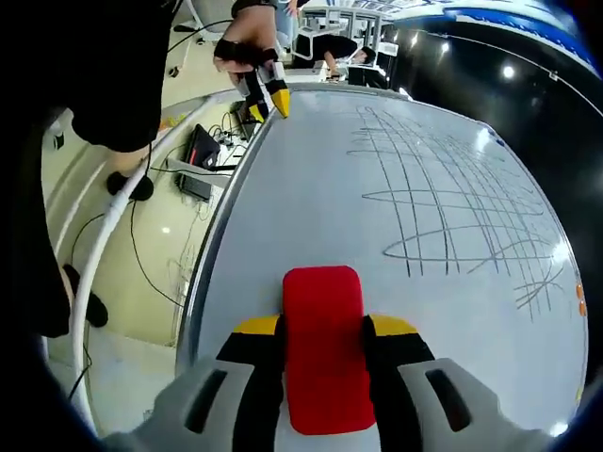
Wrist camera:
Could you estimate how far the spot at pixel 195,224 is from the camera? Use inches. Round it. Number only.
44
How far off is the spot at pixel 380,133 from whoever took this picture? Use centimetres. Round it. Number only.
27
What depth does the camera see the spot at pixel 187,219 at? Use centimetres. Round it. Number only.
103
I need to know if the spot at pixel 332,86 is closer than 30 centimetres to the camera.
nope
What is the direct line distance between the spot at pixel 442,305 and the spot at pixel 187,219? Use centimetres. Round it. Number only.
129
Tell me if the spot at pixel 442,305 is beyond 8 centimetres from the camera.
yep
